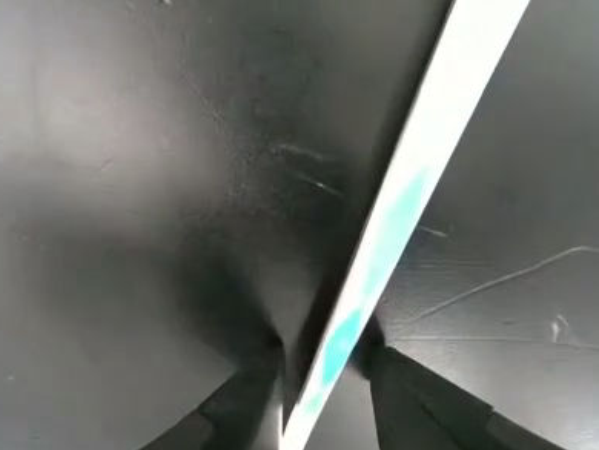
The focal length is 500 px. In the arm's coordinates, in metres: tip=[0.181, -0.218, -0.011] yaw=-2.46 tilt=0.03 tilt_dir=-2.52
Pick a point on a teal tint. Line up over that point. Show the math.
Teal tint: at (373, 275)
Where the gripper would land: (323, 366)
Offset right in the image: about 0.008 m
Offset up in the image: about 0.021 m
Image right, in the arm's axes = (cos(yaw), sin(yaw)) = (cos(-2.46), sin(-2.46)) = (-0.777, -0.630)
Image up, in the arm's axes = (-sin(yaw), cos(yaw)) = (0.630, -0.777)
Move = offset right * image right + offset up * image up = 0.008 * (-0.777, -0.630) + 0.021 * (0.630, -0.777) = (0.007, -0.021) m
Goal = tip + move = (0.181, -0.218) + (0.007, -0.021) = (0.188, -0.239) m
Length of the move = sqrt(0.007^2 + (-0.021)^2) = 0.022 m
Lined up before moving (within 0.02 m)? 0.022 >= 0.02, so no
